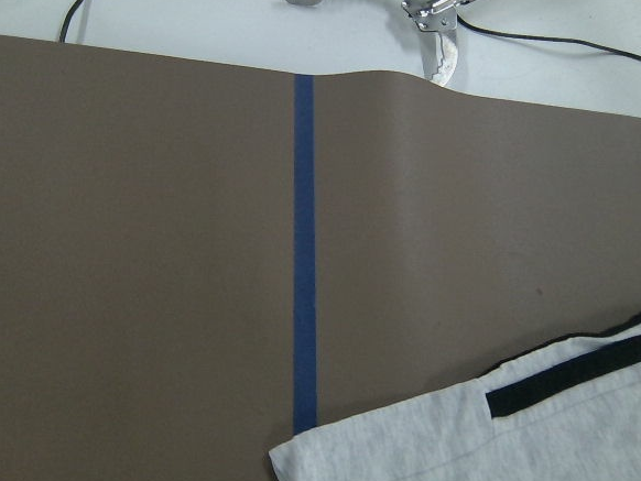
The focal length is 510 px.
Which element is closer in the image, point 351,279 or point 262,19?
point 351,279

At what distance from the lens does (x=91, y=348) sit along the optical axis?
0.688 feet

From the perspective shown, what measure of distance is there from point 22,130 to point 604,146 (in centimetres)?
31.6

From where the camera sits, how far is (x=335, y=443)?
213 mm

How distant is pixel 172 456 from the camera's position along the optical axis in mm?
202

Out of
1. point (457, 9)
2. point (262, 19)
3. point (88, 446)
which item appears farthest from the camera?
point (457, 9)

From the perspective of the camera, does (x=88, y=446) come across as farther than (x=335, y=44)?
No

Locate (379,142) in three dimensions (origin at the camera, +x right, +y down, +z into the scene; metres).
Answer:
(0.031, -0.052, 0.273)

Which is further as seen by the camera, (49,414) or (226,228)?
(226,228)

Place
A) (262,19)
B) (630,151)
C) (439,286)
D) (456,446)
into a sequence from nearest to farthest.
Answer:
1. (456,446)
2. (439,286)
3. (630,151)
4. (262,19)

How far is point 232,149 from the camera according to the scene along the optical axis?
0.836 ft

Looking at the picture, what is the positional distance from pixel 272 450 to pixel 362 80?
0.637 ft

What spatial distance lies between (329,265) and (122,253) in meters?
0.094

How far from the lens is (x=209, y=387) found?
214 millimetres

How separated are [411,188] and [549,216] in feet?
0.261

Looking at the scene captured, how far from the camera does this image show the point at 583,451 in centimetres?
23.9

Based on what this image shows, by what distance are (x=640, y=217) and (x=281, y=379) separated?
0.225 m

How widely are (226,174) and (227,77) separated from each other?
0.187ft

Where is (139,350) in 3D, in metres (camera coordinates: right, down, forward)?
(-0.075, 0.046, 0.213)

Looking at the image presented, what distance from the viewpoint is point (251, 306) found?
229 millimetres

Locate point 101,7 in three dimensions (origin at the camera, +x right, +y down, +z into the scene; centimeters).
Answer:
(-17.1, -18.3, 39.6)

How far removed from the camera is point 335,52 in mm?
425

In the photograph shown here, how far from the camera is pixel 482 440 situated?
0.229 meters
